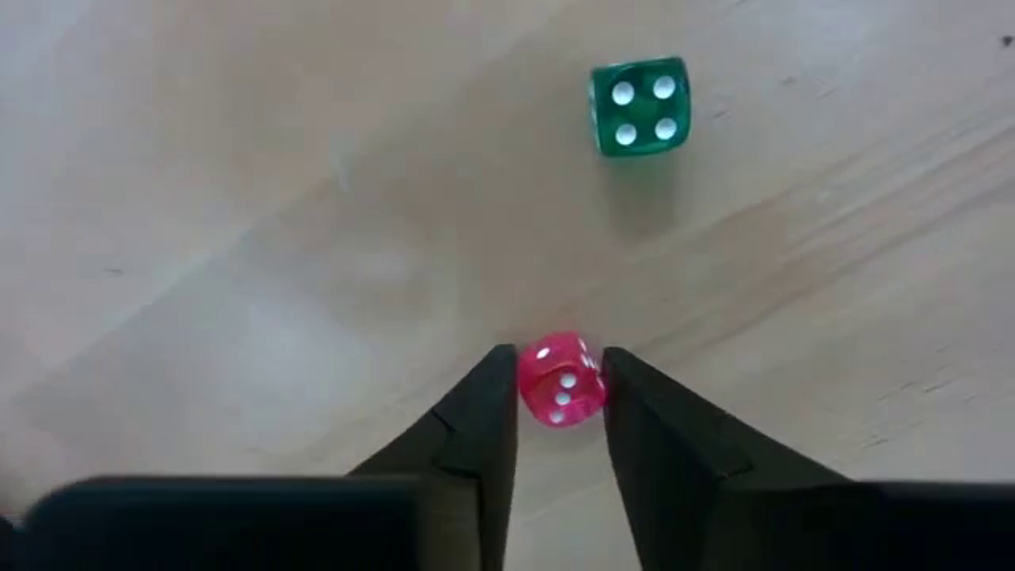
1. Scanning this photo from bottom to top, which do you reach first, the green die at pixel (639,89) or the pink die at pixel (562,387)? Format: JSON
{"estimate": "the pink die"}
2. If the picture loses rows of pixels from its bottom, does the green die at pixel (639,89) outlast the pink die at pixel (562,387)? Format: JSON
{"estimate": "yes"}
